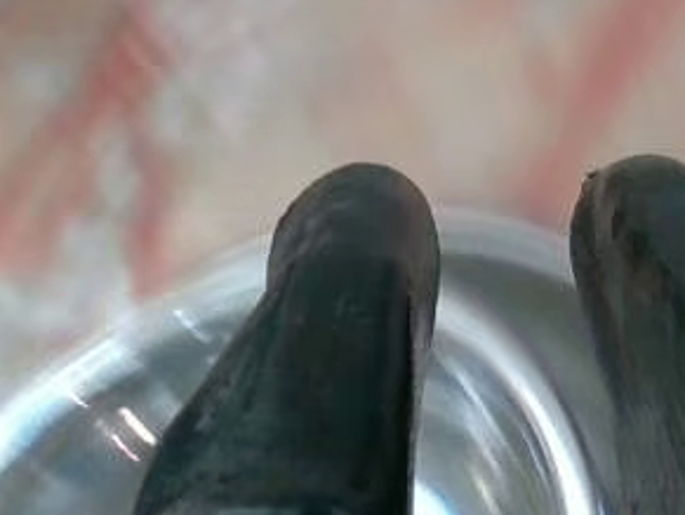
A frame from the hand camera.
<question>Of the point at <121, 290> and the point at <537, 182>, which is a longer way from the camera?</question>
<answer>point at <121, 290></answer>
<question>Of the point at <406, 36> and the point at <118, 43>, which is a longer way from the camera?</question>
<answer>point at <118, 43></answer>
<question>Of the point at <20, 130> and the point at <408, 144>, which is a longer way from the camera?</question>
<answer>point at <20, 130></answer>
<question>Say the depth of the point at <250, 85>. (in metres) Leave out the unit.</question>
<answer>0.396</answer>
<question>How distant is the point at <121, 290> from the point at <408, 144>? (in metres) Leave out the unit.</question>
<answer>0.119</answer>
